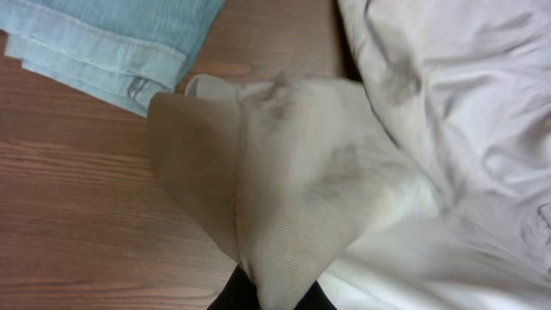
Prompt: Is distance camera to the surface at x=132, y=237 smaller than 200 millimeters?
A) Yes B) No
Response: B) No

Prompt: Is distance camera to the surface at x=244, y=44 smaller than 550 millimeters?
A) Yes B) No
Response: A) Yes

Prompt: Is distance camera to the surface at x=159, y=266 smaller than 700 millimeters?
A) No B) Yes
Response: B) Yes

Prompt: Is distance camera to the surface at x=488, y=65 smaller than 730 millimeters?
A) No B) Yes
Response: B) Yes

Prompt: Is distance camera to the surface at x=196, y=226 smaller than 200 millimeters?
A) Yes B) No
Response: B) No

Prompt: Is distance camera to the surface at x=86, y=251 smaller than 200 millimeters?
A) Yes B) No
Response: B) No

